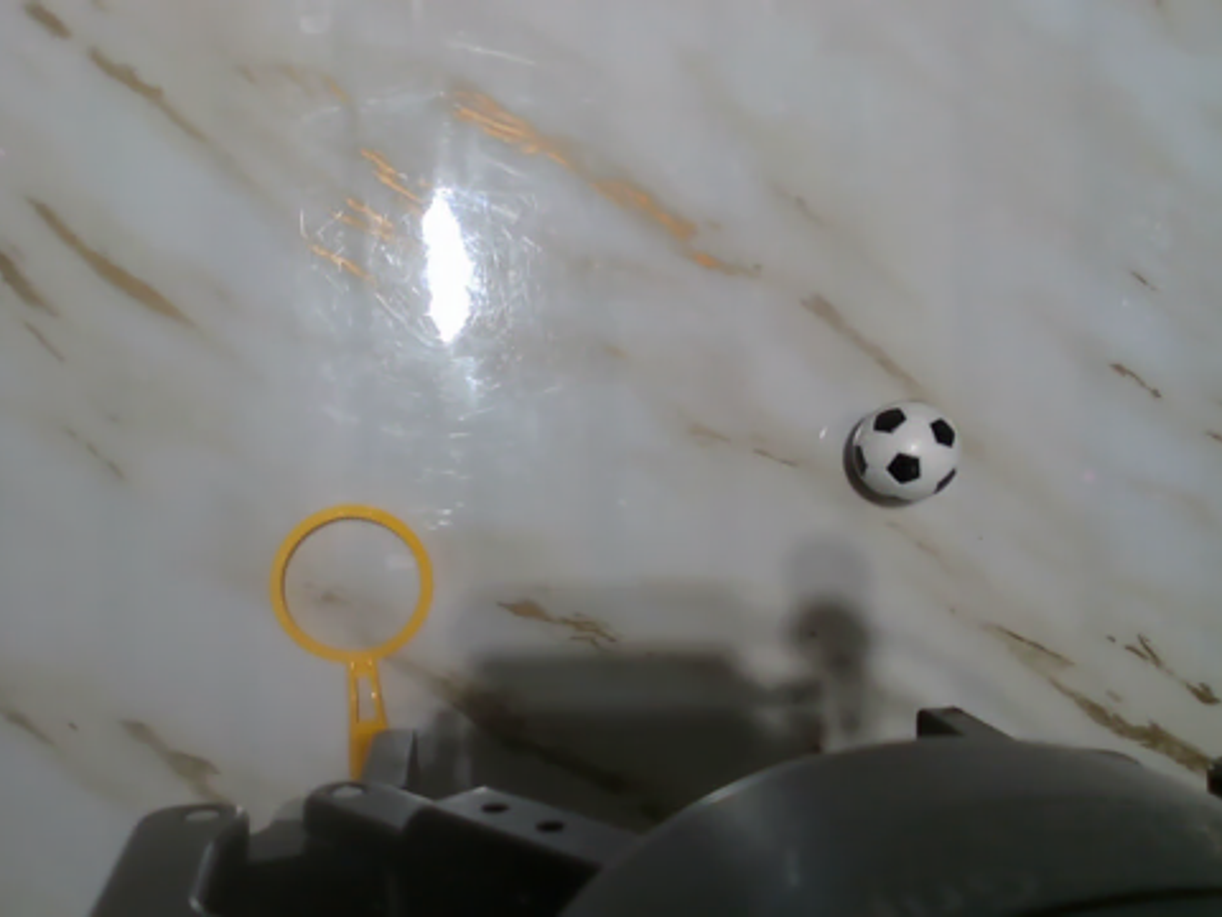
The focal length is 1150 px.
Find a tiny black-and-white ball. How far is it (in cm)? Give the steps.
Pixel: (905, 441)
Endpoints: (906, 403), (906, 500)
Size in the image = 500 - 403 = 97 px
True size: about 3.4 cm
Distance from the camera = focal length * true size / size in the image = 1150 * 3.4 / 97 = 40.3 cm
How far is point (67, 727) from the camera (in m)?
0.43
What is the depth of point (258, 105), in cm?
42.5
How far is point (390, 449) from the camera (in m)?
0.43
